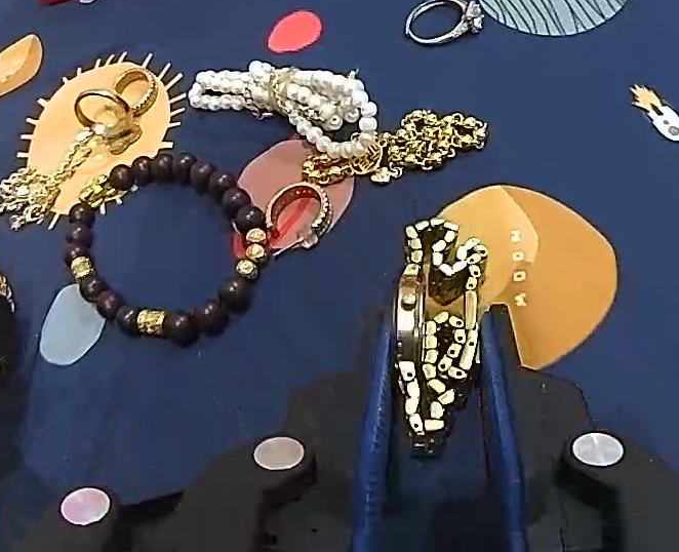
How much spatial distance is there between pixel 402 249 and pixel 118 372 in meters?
0.080

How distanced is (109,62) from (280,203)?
0.368 feet

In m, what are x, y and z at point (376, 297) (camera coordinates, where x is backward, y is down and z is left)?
(-0.147, 0.005, -0.009)

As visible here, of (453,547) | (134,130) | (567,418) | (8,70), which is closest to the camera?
(567,418)

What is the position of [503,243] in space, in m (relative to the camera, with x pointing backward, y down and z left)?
(-0.143, -0.007, -0.037)

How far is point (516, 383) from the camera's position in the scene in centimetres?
9.0

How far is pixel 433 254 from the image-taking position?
0.441 ft

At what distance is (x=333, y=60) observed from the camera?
19.1 cm

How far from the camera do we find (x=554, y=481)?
72mm

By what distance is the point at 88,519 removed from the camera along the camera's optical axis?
67 mm

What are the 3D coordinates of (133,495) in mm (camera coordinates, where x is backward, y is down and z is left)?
(-140, 53, 50)

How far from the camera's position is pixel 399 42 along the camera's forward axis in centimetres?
18.6

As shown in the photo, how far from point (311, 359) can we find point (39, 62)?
0.192 metres

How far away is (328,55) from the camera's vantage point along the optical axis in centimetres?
19.2

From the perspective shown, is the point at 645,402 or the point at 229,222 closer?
the point at 645,402

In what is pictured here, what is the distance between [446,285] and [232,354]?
5.5 centimetres

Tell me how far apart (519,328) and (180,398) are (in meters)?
0.081

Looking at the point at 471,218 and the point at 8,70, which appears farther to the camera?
the point at 8,70

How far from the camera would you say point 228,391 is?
14.6cm

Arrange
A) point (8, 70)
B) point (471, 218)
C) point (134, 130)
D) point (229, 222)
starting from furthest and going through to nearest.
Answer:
point (8, 70)
point (134, 130)
point (229, 222)
point (471, 218)

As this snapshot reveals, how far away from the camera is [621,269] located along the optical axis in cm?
13.0

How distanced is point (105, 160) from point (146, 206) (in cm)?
3.2

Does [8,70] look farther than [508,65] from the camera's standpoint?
Yes
